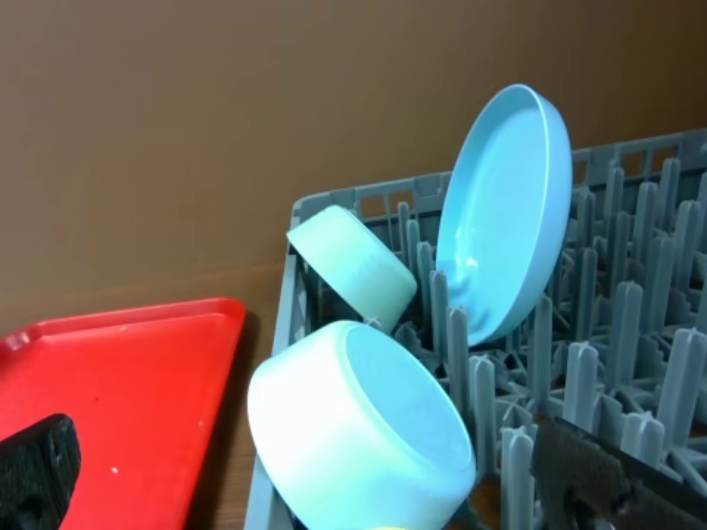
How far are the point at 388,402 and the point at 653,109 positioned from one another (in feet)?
1.829

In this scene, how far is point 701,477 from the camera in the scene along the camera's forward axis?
10.87 inches

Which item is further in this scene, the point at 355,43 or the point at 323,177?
the point at 323,177

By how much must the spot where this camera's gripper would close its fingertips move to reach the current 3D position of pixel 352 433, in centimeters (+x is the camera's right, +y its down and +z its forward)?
(0.9, 3.3, 9.8)

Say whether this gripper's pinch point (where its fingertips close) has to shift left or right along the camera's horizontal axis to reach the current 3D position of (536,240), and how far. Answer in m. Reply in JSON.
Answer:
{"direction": "right", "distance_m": 0.110}

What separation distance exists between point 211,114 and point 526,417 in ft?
1.521

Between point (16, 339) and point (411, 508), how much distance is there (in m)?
0.524

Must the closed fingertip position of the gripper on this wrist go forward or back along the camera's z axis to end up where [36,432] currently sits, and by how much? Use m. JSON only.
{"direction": "back", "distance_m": 0.018}

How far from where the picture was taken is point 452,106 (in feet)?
1.877

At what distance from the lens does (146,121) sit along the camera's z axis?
55.5cm

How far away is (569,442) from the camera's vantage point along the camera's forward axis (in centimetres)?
8.8

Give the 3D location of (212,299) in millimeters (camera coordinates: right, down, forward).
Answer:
(-160, 39, 529)

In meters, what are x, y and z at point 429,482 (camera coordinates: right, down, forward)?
(0.030, 0.088, 0.197)

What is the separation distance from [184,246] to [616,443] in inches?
20.53

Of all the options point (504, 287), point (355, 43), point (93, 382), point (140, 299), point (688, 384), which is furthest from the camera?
point (140, 299)

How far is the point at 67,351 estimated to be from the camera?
49.8 centimetres

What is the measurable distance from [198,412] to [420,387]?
0.218 m

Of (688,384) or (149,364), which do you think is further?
(149,364)

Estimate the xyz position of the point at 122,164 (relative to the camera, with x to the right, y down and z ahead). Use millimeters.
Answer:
(-291, -127, 574)

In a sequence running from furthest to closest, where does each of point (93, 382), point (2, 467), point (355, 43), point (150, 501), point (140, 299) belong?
point (140, 299) → point (355, 43) → point (93, 382) → point (150, 501) → point (2, 467)

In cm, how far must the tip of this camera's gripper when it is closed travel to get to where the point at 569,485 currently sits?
4.8

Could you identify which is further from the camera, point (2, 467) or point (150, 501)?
point (150, 501)

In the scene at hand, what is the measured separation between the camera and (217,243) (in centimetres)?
62.8

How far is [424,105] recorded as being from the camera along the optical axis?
0.570m

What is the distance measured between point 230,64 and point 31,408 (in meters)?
0.416

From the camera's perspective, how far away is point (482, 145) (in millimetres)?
415

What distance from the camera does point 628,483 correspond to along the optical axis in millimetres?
73
